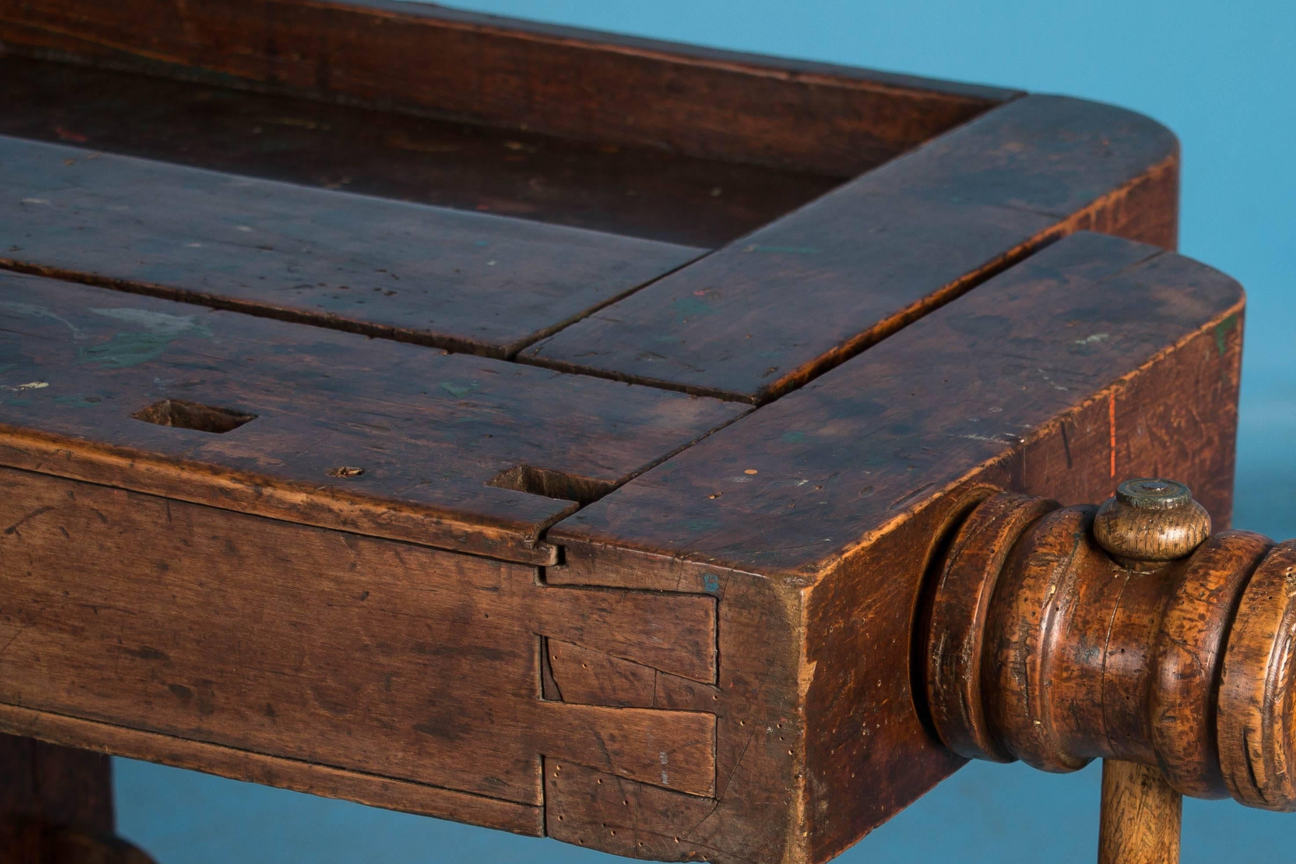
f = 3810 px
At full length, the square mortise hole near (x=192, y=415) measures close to 0.04 m.
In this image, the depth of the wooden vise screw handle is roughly 1.37 m.
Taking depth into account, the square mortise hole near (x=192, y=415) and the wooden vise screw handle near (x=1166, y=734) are 0.39 m apart.
